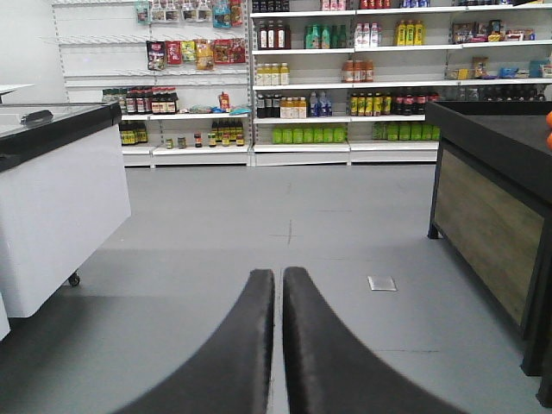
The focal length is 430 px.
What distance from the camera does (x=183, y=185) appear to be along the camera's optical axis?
136.33 inches

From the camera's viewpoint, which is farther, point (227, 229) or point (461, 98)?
point (461, 98)

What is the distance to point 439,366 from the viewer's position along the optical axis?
1.455 meters

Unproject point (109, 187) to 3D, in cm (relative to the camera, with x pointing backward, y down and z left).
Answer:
(-175.2, -2.3, 67.0)

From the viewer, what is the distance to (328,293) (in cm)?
189.8

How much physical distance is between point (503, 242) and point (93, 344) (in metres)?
1.550

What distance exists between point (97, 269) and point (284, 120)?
2247 mm

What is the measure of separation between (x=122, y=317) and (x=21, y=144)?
87.8 cm

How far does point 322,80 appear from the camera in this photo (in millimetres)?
4061

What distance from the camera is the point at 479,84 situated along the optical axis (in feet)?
12.343

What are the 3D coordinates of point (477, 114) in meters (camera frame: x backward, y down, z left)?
(-2.128, -0.393, -1.009)

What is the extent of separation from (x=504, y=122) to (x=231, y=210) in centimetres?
172.7

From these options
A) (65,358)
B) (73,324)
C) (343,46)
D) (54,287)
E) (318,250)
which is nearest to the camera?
(54,287)

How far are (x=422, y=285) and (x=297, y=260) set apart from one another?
2.007 ft

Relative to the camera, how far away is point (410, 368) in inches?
57.08

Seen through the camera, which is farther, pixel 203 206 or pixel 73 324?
pixel 203 206

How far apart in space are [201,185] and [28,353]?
79.00 inches

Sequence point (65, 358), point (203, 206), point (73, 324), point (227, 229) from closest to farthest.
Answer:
point (65, 358) < point (73, 324) < point (227, 229) < point (203, 206)

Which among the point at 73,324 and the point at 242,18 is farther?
the point at 242,18

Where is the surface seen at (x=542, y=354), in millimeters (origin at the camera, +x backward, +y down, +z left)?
(-1360, 514, -852)

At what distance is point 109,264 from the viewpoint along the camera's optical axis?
2215 millimetres

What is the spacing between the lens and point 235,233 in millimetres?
2537

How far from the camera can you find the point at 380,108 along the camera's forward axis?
12.845 feet
